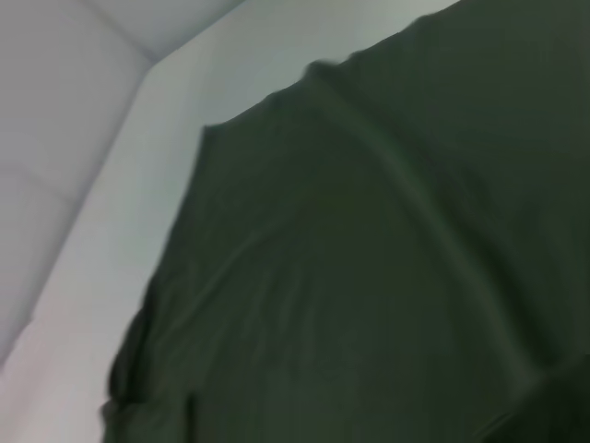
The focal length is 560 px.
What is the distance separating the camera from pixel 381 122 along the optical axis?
0.528 m

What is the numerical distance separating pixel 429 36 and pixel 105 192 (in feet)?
2.041

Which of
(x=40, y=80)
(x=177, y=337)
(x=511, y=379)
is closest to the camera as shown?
(x=511, y=379)

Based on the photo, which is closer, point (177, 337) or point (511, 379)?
point (511, 379)

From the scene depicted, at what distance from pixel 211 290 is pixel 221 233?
7.5cm

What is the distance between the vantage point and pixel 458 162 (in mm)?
432

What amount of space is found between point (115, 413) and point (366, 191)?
12.10 inches

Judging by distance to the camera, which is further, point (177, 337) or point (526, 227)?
point (177, 337)

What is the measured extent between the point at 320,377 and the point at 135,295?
345mm

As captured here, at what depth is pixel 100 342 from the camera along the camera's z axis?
2.194 feet

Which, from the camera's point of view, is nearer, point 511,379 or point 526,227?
point 511,379

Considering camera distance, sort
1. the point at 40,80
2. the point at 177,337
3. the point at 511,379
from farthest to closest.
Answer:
the point at 40,80 → the point at 177,337 → the point at 511,379

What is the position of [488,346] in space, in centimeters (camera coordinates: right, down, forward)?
(11.0, 7.2, 32.9)

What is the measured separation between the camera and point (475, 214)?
1.285 feet

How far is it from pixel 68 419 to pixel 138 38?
0.801m

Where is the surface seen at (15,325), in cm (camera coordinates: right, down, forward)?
(-44.5, 15.9, 88.2)

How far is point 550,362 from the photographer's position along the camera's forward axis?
0.299 metres

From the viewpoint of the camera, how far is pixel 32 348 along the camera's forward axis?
31.39 inches

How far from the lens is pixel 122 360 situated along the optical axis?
564mm

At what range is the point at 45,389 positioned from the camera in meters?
0.697

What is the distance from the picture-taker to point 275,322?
469mm

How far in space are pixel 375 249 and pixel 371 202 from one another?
0.052 m

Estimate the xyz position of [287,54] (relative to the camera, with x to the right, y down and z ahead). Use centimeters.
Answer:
(-1.8, -23.1, 76.6)
